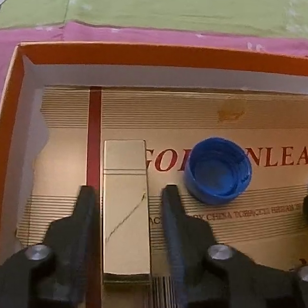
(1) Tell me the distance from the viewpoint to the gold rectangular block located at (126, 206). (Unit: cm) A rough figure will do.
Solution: Depth: 11 cm.
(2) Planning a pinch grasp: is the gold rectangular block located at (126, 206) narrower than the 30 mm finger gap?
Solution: yep
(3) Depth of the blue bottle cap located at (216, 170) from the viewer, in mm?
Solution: The depth is 135 mm.
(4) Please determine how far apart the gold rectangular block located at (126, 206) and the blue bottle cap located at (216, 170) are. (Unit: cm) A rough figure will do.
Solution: ~5 cm
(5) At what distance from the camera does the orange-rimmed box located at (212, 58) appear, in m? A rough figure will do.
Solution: The orange-rimmed box located at (212, 58) sits about 0.15 m away.
